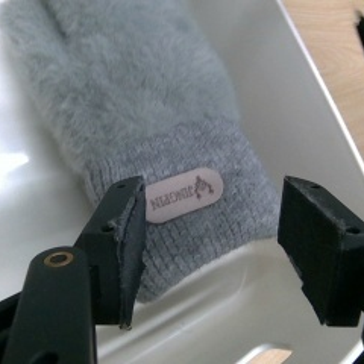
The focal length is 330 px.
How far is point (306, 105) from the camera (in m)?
0.17
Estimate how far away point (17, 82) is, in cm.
19.0
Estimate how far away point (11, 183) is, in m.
0.17
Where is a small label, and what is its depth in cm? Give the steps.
Pixel: (184, 196)
Opposite edges: (175, 176), (189, 212)
Apparent size = sqrt((189 - 175)**2 + (212 - 176)**2) = 39 px
Physical size ~ 1.6 cm
Depth = focal length * physical size / apparent size = 330 * 1.6 / 39 = 13.5 cm
